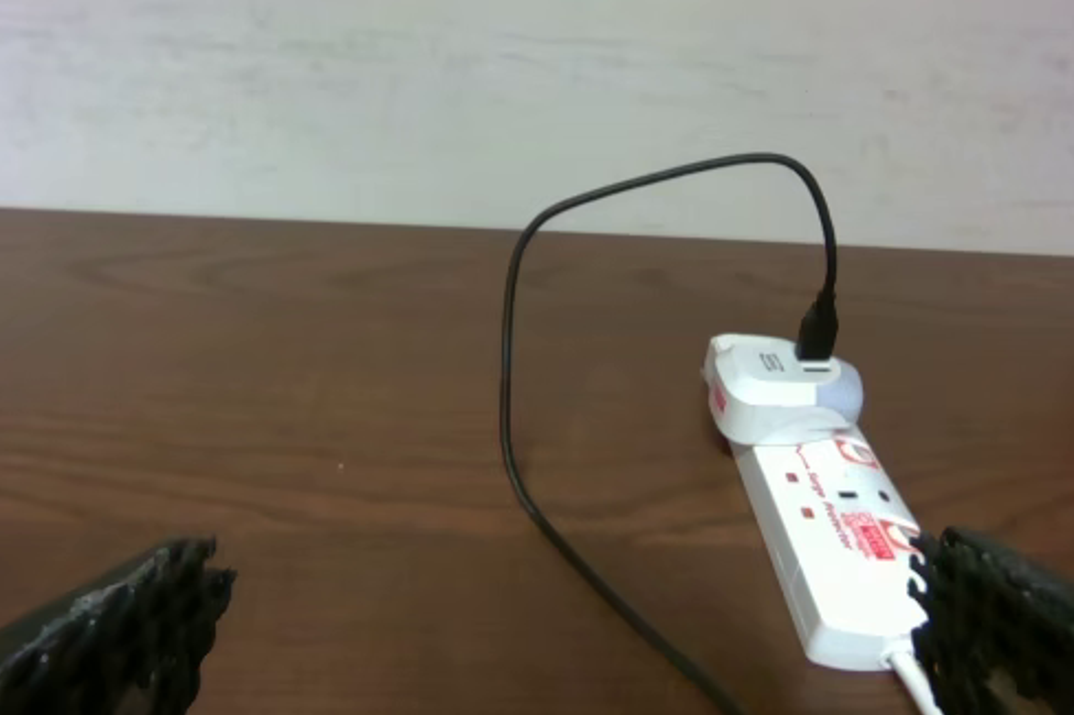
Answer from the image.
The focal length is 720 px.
[request] Longest visible extent of the white adapter?
1: 157 mm 2: 83 mm 3: 44 mm 4: 23 mm
[reply] 1: 157 mm
[request] Planning a pinch grasp on the white adapter: how wide is it?
1: 64 mm 2: 158 mm 3: 101 mm
[reply] 1: 64 mm
[request] Estimate, in the real 3D scene, the distance from the black plug @ 819,320 to the white adapter @ 786,401.
1: 12 mm 2: 24 mm 3: 6 mm 4: 46 mm
[reply] 4: 46 mm
